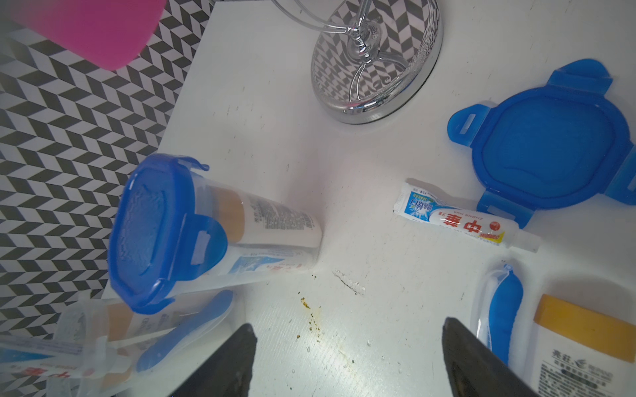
How should the TCP move, along its own three axes, to reach the toothpaste tube located at 418,205? Round it. Answer: 7 cm to the right; 0 cm up; 11 cm forward.
How much lateral travel brings the tool tip in line with the blue lid located at 157,229? Round it. Answer: 10 cm to the left.
How deep is the blue lid located at 157,229 relative to the fingertips, in the gripper's pointing direction? Round it. Answer: 4 cm.
